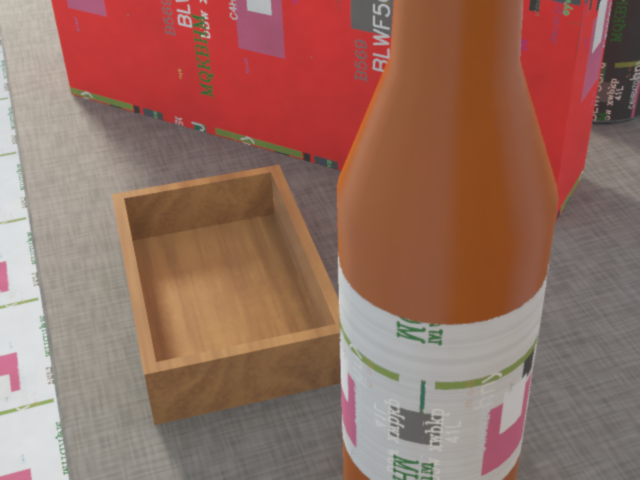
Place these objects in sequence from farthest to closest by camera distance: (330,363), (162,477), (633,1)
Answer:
(633,1) > (330,363) > (162,477)

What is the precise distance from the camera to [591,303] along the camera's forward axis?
1.400ft

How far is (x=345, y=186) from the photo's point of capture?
255 millimetres

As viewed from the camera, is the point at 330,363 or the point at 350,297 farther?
the point at 330,363

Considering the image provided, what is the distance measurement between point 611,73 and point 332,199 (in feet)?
0.557

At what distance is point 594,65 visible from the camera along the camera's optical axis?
1.475ft

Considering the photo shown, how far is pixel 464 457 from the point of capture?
0.938 feet

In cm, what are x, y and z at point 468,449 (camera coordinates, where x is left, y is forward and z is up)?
(-4.4, 28.4, -6.2)

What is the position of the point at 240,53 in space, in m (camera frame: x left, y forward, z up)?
(0.042, 0.504, 0.098)

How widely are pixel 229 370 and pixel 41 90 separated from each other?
302 millimetres

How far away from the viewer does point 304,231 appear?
1.404 ft

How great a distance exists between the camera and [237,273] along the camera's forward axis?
1.464ft

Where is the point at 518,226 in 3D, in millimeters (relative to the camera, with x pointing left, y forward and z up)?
(-50, 239, 3)

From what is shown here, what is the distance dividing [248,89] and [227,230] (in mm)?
88

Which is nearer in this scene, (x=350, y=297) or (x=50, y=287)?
(x=350, y=297)

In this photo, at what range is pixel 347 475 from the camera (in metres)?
0.324

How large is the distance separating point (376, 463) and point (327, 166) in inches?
9.72

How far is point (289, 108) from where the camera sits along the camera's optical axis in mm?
509

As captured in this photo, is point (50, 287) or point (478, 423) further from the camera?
point (50, 287)

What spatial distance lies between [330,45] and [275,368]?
17.6 cm

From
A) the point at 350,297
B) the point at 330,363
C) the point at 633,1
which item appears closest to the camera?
the point at 350,297

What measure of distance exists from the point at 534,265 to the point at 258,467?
0.157 metres

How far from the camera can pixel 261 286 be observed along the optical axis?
43.8 centimetres
